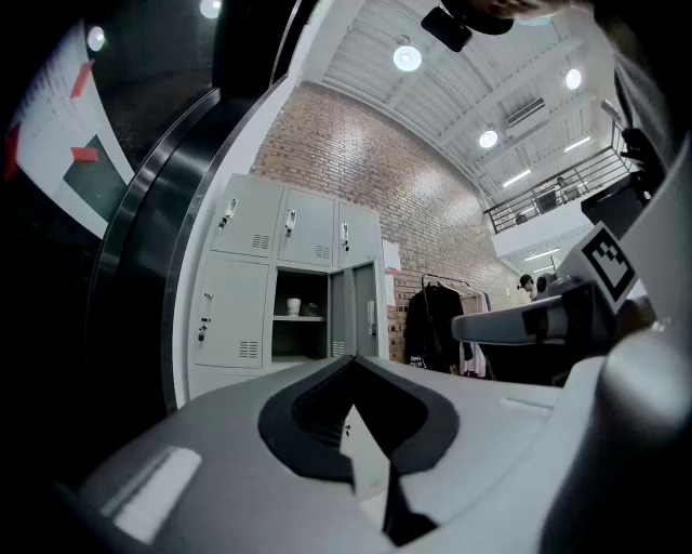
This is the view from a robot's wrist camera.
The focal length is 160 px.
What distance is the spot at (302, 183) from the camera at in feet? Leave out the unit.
4.4
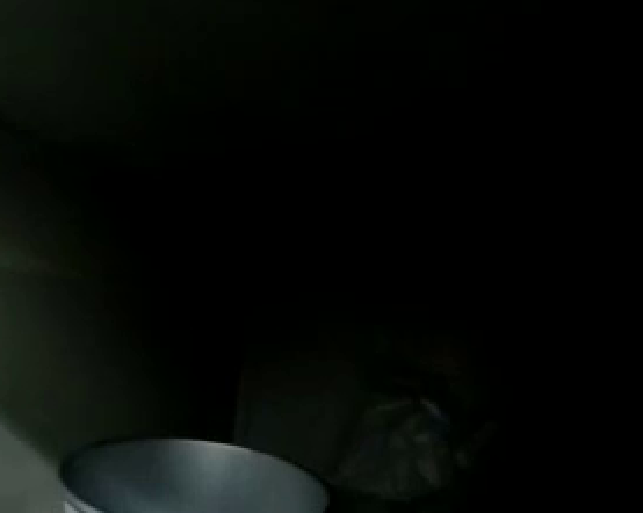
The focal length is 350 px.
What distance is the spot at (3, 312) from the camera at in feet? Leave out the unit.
0.4
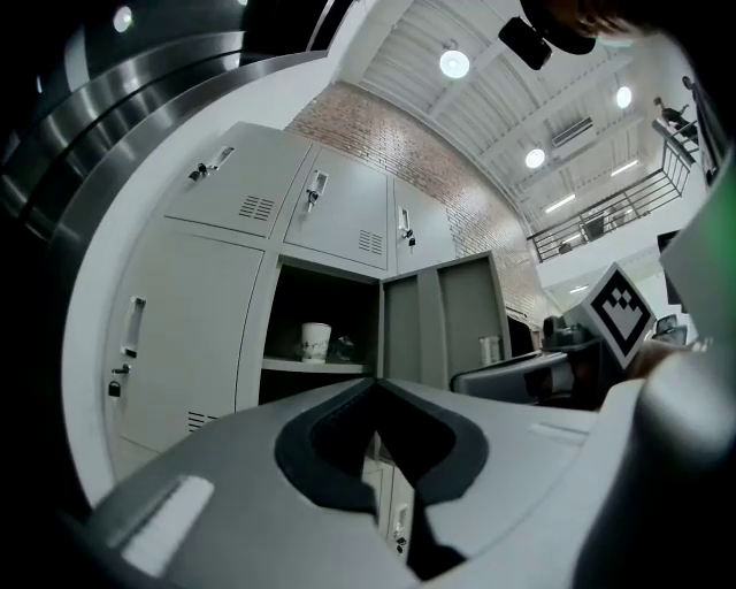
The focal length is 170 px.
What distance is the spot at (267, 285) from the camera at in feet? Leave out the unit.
1.0
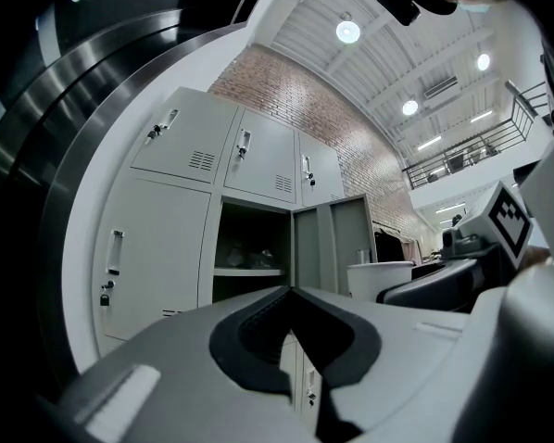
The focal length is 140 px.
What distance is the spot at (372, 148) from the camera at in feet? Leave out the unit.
8.2
